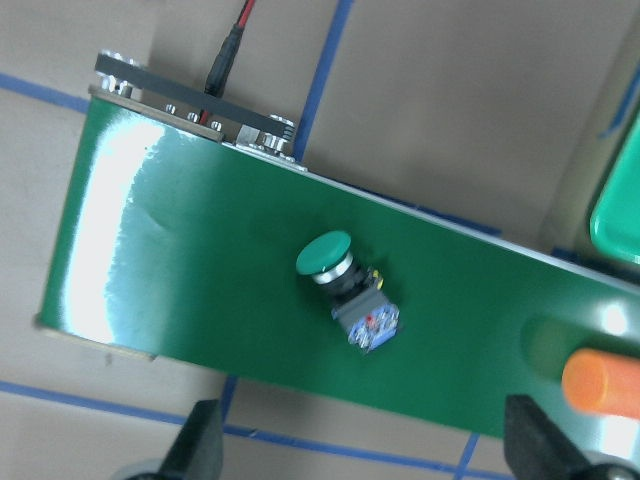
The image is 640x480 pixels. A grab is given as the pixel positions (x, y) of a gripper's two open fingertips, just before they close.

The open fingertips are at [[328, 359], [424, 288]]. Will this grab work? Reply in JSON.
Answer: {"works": true}

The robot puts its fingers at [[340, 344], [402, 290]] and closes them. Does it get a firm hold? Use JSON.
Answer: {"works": true}

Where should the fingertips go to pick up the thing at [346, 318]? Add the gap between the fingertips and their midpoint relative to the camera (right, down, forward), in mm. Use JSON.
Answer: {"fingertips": [[330, 327], [395, 282]], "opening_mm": 54, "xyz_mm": [27, 43, 317]}

